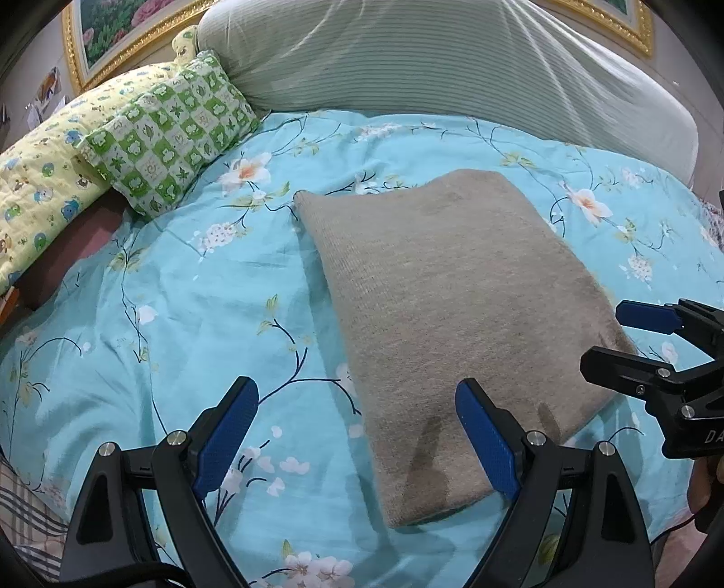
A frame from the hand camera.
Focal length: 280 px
What distance is there between the bed at x=190, y=289 and the green-and-white checked pillow at x=172, y=135 in m? Just the number.

0.304

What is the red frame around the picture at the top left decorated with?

The frame isn't red; it is gold, with an ornate raised pattern.

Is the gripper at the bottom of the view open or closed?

It is open.

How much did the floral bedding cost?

The photo can't show what the bedding cost, so I can't tell.

